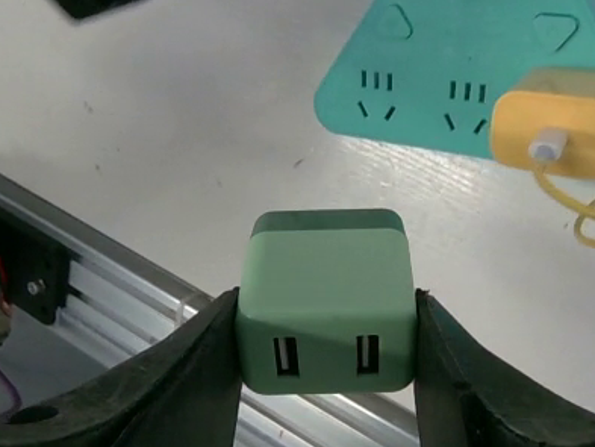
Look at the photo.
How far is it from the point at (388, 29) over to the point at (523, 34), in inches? Roughly 2.2 inches in a straight line.
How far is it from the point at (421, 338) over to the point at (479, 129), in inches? Roughly 5.9 inches in a straight line.
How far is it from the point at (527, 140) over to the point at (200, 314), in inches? Roughly 5.1 inches in a straight line.
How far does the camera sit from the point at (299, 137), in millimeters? Depth: 332 millimeters.
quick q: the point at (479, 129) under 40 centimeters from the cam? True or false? true
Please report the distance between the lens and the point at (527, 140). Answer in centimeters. Estimated at 19.6 centimeters.
